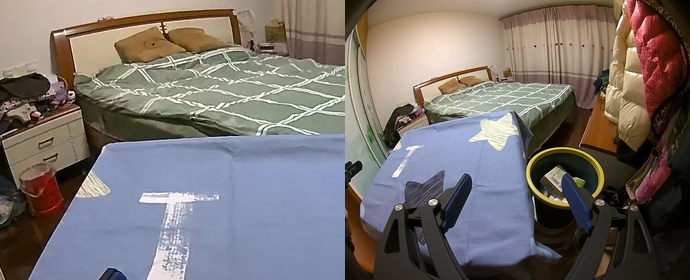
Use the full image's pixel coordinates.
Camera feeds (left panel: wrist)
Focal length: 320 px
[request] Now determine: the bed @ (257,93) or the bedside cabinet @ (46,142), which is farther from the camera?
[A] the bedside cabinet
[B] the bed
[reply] [A] the bedside cabinet
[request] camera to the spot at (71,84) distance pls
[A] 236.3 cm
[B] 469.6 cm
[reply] [A] 236.3 cm
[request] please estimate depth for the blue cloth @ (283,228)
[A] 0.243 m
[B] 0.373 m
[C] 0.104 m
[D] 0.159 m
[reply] [B] 0.373 m
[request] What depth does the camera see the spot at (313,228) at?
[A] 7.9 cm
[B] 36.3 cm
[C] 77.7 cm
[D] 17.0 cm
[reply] [B] 36.3 cm
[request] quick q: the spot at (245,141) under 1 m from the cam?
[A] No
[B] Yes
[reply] [B] Yes
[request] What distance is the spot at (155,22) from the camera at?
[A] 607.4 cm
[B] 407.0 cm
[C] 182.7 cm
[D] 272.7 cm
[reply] [D] 272.7 cm
